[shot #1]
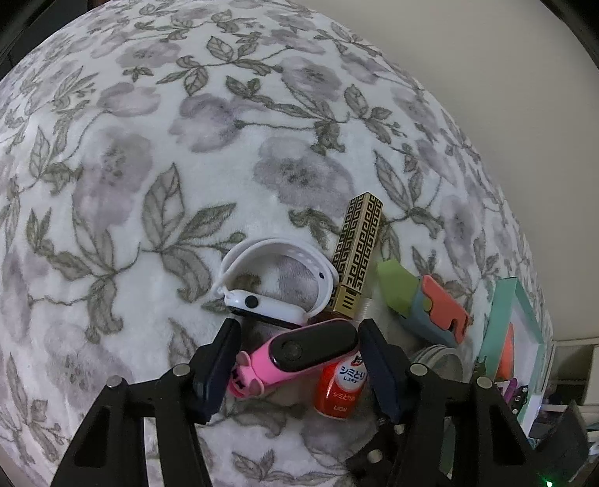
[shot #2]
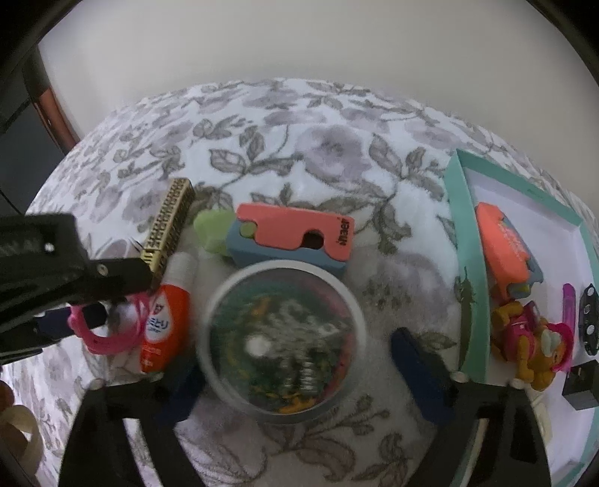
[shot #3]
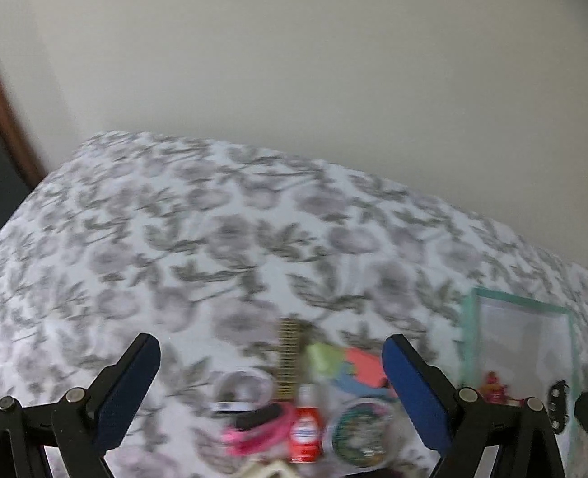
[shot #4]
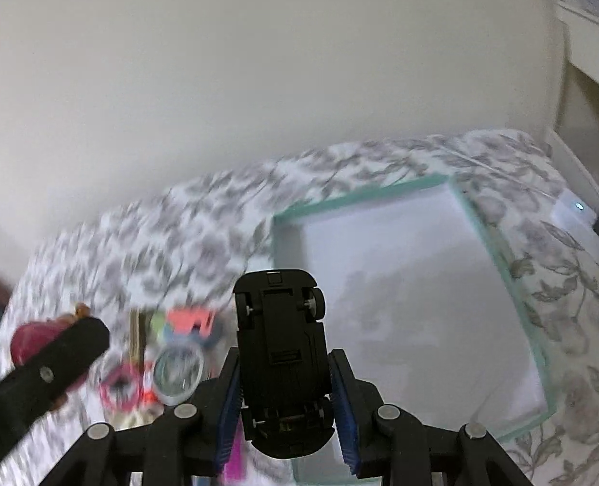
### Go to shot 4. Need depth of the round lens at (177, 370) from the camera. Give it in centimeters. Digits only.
26.5

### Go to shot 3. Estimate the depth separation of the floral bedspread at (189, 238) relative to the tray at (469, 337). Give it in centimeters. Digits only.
9.2

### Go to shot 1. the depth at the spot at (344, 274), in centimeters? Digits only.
13.1

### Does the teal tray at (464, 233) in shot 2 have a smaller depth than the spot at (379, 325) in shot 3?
yes

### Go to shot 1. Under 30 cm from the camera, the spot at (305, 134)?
yes

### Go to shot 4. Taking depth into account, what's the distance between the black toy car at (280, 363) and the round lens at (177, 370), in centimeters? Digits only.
22.0

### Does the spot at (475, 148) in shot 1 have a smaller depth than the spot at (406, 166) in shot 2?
no

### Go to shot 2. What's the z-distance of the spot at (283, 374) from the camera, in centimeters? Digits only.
7.8

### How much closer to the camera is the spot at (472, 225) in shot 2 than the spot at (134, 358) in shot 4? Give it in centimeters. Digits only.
18.3

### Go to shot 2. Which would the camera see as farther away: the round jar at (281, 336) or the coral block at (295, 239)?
coral block

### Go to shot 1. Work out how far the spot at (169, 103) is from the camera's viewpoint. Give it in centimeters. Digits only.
14.0

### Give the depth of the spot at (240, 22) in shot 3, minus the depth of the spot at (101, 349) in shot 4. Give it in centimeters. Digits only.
23.3

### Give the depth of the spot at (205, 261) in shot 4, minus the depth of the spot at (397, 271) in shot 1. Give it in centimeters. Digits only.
23.2

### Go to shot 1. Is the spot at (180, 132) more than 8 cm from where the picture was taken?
yes

